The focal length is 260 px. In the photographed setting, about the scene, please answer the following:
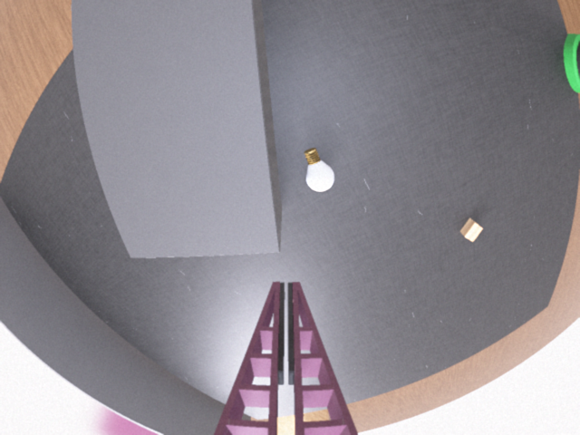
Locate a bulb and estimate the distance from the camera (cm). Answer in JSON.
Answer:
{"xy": [318, 171], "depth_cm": 21.7}

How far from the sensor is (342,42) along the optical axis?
0.181 meters

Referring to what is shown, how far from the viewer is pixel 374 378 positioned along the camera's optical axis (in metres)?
0.463

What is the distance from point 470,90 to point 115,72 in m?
0.311

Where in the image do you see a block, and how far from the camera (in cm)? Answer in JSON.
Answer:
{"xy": [471, 229], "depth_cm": 26.1}

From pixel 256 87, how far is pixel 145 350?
0.519 meters

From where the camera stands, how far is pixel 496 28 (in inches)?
6.08

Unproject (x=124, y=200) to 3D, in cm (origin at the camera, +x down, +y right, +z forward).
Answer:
(-1.3, -12.9, 17.1)

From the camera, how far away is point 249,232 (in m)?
0.185

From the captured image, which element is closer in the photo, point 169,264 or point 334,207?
point 334,207

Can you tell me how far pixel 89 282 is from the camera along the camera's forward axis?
322 mm

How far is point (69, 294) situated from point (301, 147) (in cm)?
50.6

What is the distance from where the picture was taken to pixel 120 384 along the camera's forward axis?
0.358 metres

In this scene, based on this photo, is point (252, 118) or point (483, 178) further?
point (483, 178)

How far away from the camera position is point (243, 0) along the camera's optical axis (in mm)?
109

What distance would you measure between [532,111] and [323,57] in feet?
0.886

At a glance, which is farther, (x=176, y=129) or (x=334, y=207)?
(x=334, y=207)

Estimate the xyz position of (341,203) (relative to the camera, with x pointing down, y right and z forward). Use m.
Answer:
(-0.014, 0.052, 0.257)

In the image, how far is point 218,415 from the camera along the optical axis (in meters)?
0.536

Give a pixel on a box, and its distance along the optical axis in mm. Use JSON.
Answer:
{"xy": [180, 123], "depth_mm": 145}
